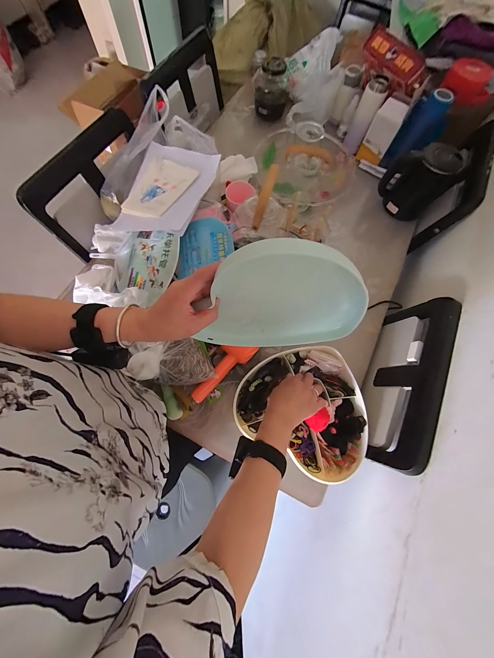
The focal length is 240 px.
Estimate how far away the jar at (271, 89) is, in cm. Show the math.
Endpoints: (269, 58), (273, 122)
True size ≈ 22.5 cm
Apparent size = √((273 - 269)² + (122 - 58)²) = 64 px
Distance from the camera = focal length × true size / apparent size = 240 × 22.5 / 64 = 84.4 cm
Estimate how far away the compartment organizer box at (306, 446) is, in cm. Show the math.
Endpoints: (322, 346), (322, 484)
True size ≈ 30.4 cm
Apparent size = 484 - 346 = 138 px
Distance from the camera = focal length × true size / apparent size = 240 × 30.4 / 138 = 52.9 cm
